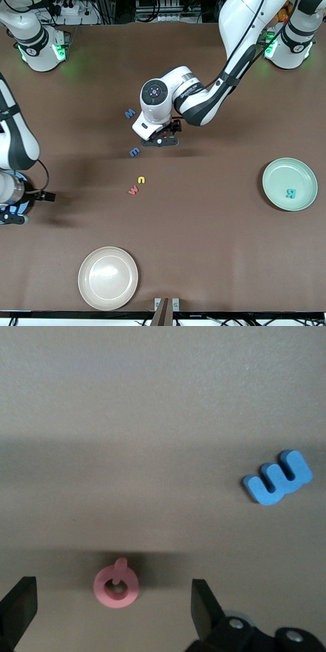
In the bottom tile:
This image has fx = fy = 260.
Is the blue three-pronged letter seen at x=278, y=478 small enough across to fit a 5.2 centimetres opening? yes
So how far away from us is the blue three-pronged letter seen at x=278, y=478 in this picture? 16.6 centimetres
